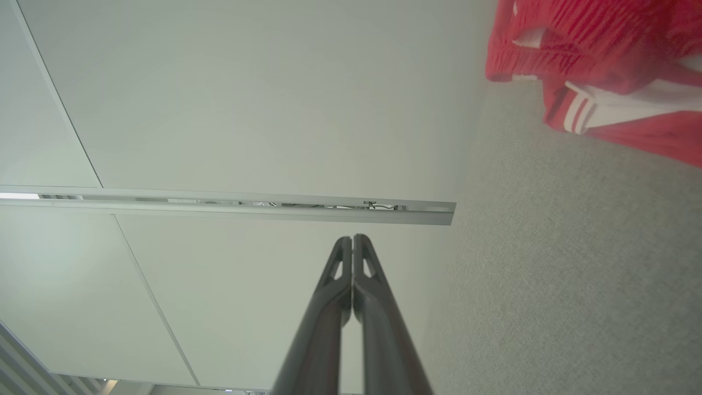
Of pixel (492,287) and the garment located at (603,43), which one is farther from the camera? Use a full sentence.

In this photo, of the garment located at (603,43) and pixel (492,287), the more distant one is pixel (492,287).

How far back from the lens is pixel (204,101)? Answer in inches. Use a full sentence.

From the lens, pixel (204,101) is about 17.9 inches away.

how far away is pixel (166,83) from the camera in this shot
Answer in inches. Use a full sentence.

The estimated depth of pixel (166,83) from the camera is 17.4 inches.

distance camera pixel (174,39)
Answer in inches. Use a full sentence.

The estimated depth of pixel (174,39) from the camera is 16.0 inches.

